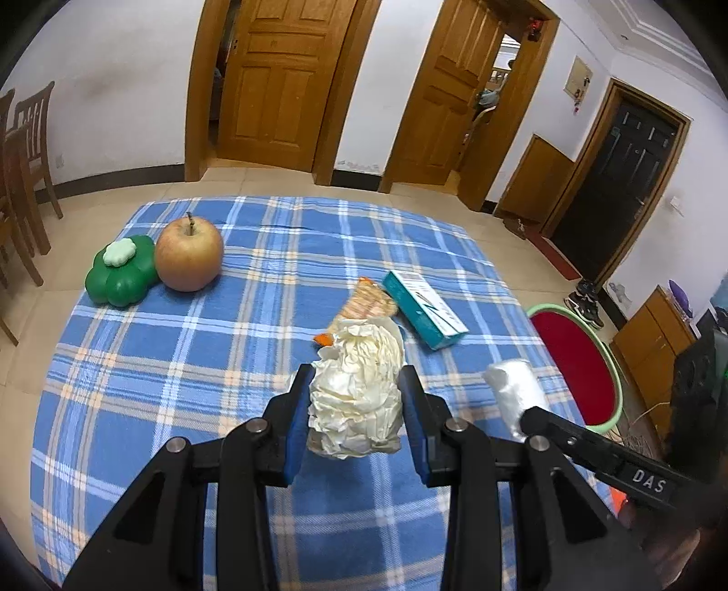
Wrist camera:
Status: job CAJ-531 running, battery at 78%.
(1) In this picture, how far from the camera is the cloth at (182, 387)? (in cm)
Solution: 16.8
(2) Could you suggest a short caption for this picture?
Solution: Gripper above a blue plaid tablecloth
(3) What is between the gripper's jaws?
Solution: A crumpled, cream-white paper-like ball
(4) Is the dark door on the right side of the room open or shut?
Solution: Shut
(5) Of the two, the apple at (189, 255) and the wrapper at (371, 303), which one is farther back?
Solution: wrapper
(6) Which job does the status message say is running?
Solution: The job running is CAJ-531.
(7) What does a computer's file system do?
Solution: It organizes how files are stored, named and found on a drive.
